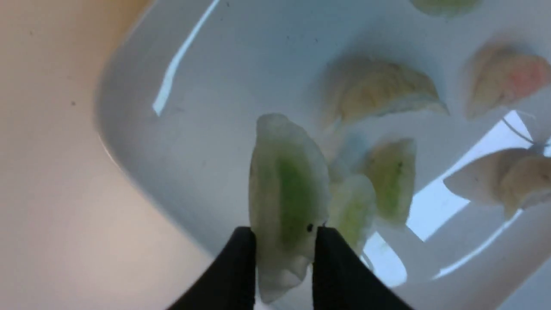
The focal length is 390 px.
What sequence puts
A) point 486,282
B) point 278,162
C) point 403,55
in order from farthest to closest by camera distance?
point 486,282, point 403,55, point 278,162

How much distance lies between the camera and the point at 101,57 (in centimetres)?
17.2

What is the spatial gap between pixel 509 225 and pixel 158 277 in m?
0.200

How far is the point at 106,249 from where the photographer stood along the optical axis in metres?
0.188

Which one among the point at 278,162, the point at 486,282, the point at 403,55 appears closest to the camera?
the point at 278,162

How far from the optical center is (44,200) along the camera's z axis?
0.179 metres

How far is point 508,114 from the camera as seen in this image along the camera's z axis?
0.703 ft

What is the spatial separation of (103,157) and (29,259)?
0.196 feet

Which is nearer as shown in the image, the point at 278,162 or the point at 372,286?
the point at 372,286

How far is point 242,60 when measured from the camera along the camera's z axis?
0.180 metres

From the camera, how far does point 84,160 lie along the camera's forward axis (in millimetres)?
179

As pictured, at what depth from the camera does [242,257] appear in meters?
0.095

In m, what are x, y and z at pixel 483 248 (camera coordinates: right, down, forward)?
(0.120, 0.052, 0.229)

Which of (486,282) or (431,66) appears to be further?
(486,282)

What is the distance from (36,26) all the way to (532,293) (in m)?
0.312

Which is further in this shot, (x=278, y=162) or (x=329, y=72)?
(x=329, y=72)

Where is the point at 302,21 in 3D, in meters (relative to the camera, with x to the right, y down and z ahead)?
(0.012, -0.065, 0.182)

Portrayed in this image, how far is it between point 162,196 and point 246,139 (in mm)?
48

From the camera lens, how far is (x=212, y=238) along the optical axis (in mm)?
191

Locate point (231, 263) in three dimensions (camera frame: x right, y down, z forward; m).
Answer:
(-0.011, 0.024, 0.092)

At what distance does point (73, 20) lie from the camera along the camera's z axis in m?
0.167

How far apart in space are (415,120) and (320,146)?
0.172ft
